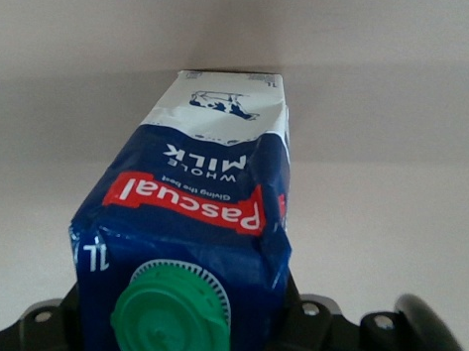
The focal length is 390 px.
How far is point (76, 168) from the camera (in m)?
0.347
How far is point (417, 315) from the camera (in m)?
0.099
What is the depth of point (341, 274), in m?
0.368
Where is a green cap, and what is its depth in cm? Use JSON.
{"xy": [168, 321], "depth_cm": 10.8}
